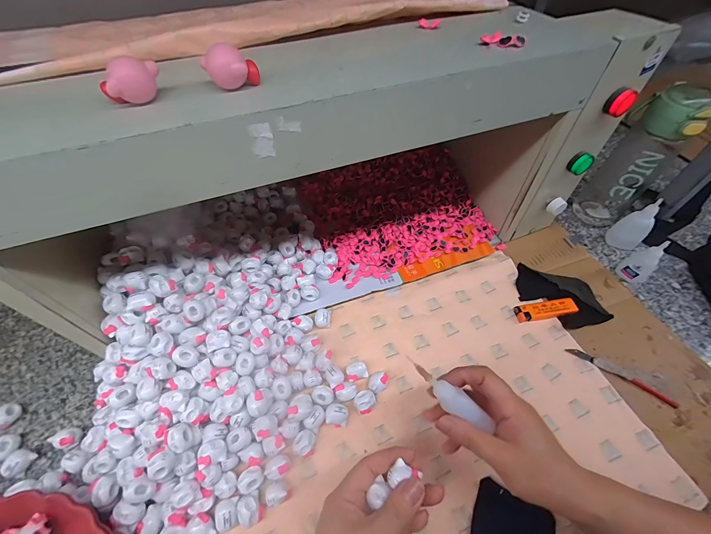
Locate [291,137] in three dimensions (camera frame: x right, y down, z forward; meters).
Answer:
(-0.050, -0.101, 0.235)

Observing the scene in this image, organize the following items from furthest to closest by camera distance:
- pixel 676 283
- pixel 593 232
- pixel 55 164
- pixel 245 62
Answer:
pixel 593 232 → pixel 676 283 → pixel 245 62 → pixel 55 164

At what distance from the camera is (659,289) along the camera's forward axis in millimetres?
439

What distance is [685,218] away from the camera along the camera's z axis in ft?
1.659

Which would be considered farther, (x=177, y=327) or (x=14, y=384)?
(x=14, y=384)

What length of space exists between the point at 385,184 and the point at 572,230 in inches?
12.97

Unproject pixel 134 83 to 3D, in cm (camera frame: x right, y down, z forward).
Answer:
(-15.5, -12.9, 21.2)

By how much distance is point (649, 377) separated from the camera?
0.362 m

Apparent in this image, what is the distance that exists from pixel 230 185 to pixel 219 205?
0.266 meters

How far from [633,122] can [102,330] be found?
2.375ft

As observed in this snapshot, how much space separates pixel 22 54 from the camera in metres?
0.287

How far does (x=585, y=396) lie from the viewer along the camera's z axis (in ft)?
1.154

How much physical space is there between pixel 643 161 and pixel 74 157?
619mm

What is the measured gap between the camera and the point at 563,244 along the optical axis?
1.600ft

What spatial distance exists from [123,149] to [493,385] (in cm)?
32.9

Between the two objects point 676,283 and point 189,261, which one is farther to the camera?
point 676,283

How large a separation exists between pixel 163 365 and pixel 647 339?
577mm

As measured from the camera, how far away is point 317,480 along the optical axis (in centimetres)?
31.1

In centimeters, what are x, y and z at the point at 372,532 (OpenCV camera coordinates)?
(1.1, 18.3, 20.8)

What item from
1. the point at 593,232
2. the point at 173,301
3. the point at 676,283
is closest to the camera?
the point at 173,301

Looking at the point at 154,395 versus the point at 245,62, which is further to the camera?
the point at 154,395

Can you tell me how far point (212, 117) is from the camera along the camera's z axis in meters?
0.210

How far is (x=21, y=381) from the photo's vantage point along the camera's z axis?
378 millimetres
